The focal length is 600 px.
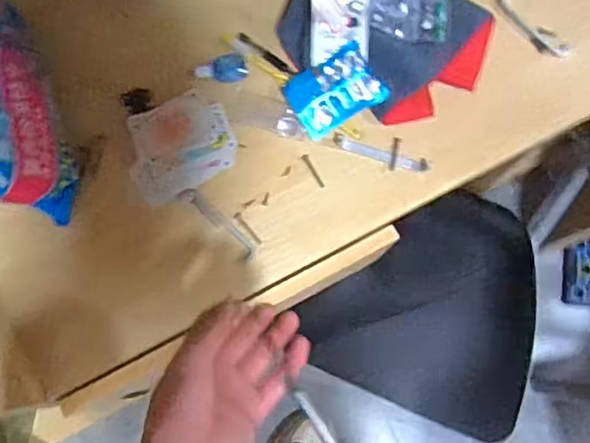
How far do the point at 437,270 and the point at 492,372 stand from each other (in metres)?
0.260

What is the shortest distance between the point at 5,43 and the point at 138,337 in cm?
30.5

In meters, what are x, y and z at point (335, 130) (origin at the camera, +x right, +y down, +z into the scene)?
(0.044, -0.098, 0.648)

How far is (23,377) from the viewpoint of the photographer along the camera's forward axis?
22.54 inches

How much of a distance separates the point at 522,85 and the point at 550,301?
783 millimetres

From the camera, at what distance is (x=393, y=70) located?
0.658 metres

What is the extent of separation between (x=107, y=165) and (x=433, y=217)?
946 mm

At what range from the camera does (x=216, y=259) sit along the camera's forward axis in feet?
2.045

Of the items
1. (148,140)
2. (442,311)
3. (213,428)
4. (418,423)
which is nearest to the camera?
(213,428)

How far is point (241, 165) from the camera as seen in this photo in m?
0.639

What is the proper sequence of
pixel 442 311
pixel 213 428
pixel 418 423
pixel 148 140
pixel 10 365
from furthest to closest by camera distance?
pixel 442 311 → pixel 418 423 → pixel 148 140 → pixel 10 365 → pixel 213 428

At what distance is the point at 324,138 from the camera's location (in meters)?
0.647

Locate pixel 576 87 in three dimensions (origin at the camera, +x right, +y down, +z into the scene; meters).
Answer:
(0.304, -0.145, 0.652)

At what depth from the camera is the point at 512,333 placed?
1.277 metres

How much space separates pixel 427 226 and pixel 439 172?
81.3 cm

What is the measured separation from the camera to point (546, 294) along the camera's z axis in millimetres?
1305

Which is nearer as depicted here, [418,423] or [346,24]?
[346,24]

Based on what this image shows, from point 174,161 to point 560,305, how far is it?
3.315 feet

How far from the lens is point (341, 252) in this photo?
641 mm

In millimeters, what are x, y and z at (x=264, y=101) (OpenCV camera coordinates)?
(-33, -129, 648)

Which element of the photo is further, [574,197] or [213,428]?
[574,197]

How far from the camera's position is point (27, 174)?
21.64 inches
